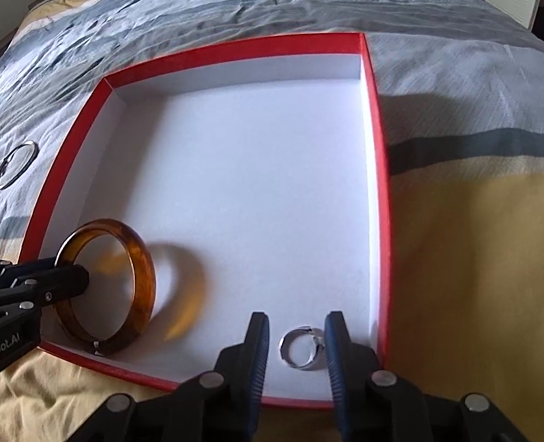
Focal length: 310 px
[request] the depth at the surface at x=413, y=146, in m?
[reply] Approximately 0.172 meters.
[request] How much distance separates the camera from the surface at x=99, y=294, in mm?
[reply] Its depth is about 157 millimeters.
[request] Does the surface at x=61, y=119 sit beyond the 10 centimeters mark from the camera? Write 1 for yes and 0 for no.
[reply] 1
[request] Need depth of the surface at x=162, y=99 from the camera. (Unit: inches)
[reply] That's 9.4 inches.
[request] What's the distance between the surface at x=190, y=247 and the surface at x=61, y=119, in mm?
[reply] About 278 millimeters, straight-line.
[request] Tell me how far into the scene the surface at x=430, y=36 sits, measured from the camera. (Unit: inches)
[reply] Somewhere near 10.6 inches.
